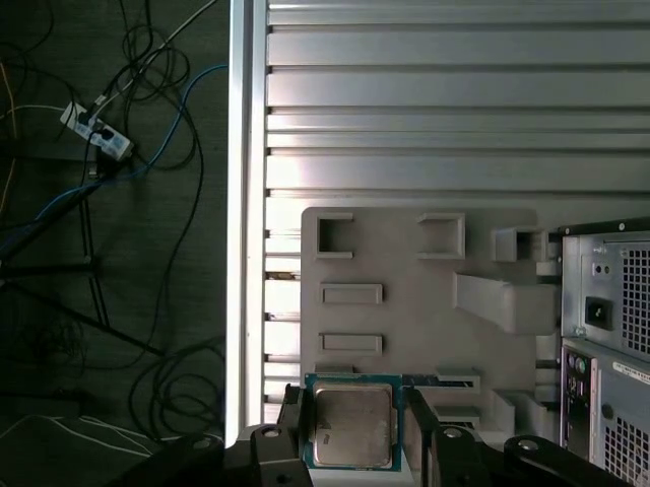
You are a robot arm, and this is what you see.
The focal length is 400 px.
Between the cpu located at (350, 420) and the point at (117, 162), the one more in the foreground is the cpu located at (350, 420).
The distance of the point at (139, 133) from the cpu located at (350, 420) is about one hundred thirty-three centimetres.
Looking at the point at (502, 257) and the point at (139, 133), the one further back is the point at (139, 133).
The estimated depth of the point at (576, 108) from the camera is thirty-seven centimetres.
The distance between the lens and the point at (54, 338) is one hundred twenty-seven centimetres.
